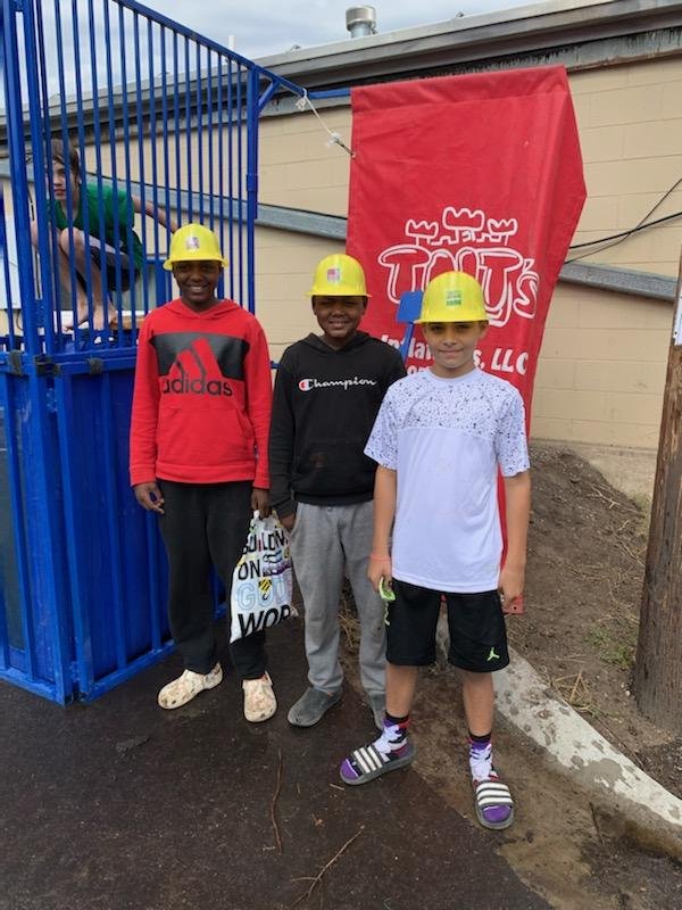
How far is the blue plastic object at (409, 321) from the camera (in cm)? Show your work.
Endpoints: (415, 290), (403, 360)
Actual span: about 37.3 cm
Span in the image = sqrt((415 - 403)^2 + (360 - 290)^2) = 71 px
Focal length: about 660 px
Distance = focal length * actual span / span in the image = 660 * 37.3 / 71 = 346.7 cm
